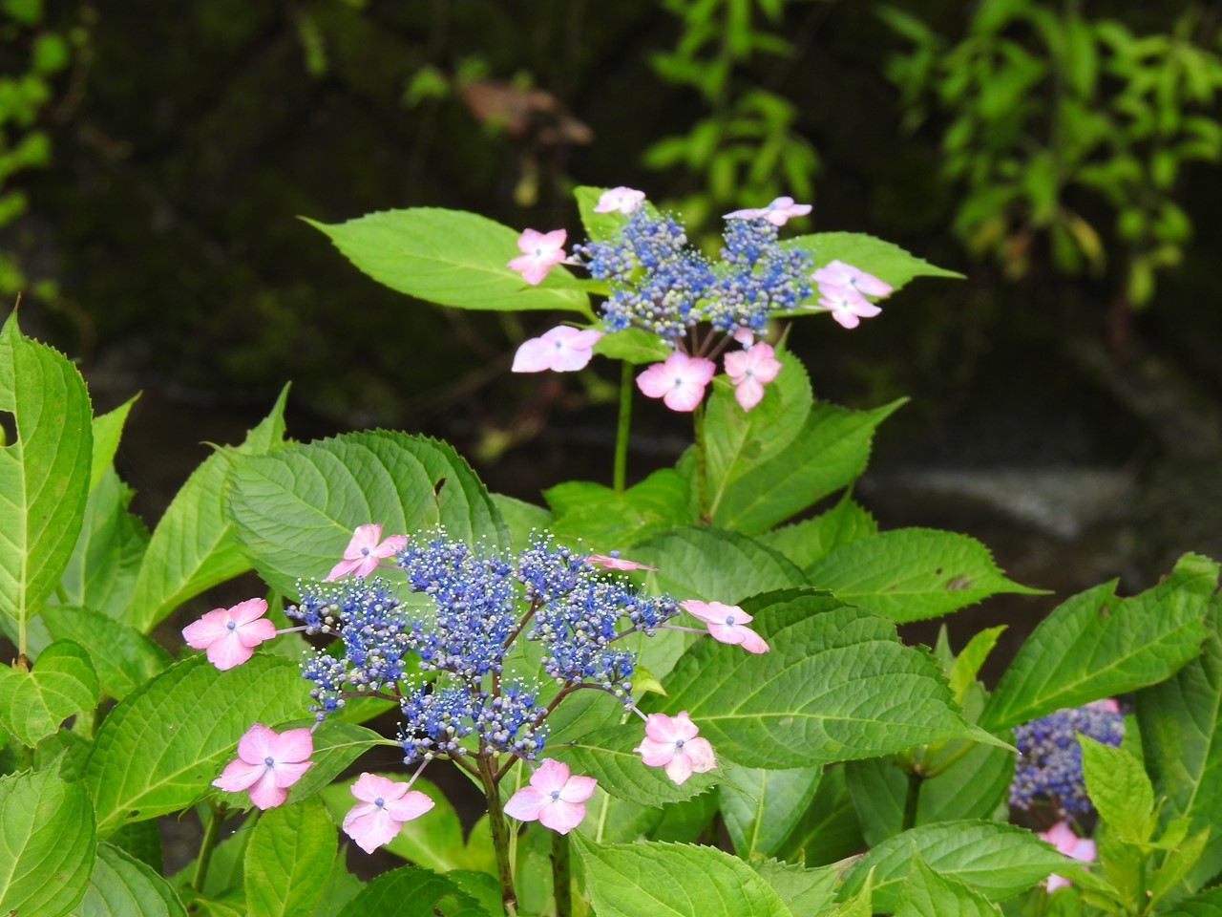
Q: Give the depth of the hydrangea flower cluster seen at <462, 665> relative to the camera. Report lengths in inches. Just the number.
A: 18.1
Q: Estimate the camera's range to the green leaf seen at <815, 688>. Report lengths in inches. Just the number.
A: 19.5
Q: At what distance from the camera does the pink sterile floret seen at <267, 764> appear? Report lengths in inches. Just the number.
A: 18.6
